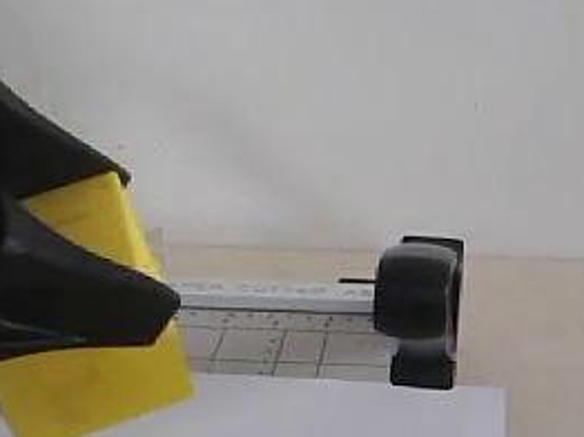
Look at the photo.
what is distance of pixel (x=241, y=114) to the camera 67.9 cm.
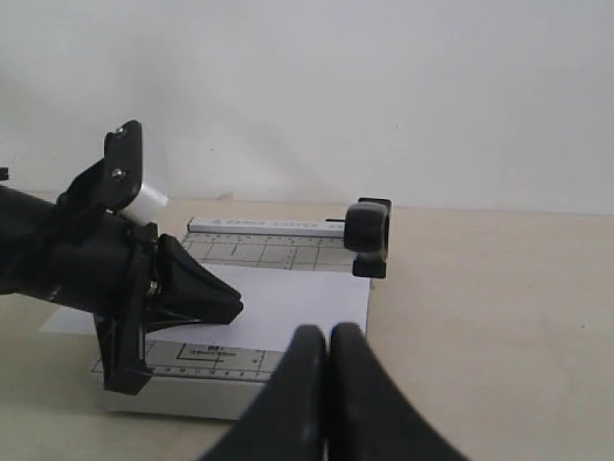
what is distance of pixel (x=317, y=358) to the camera 10.0 cm.
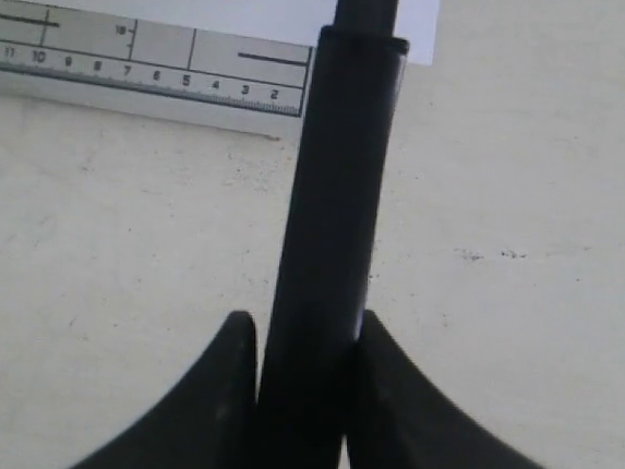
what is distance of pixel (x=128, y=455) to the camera 6.7 cm.
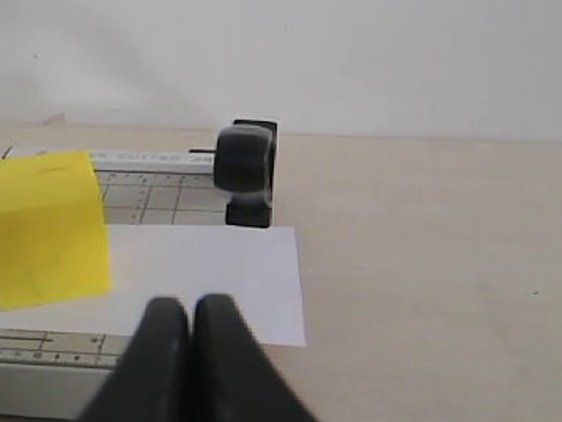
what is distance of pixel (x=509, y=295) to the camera 50.9 cm.
